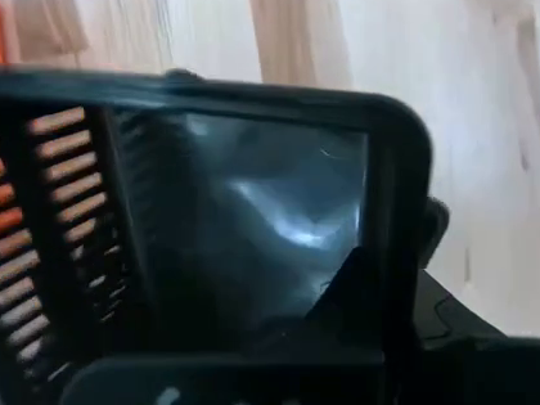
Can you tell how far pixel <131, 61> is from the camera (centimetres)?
23

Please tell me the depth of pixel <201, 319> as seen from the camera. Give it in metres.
0.21

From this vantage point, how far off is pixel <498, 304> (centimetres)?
19

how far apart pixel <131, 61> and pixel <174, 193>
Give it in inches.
3

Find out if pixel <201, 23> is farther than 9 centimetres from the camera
Yes.

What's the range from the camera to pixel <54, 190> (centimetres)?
17

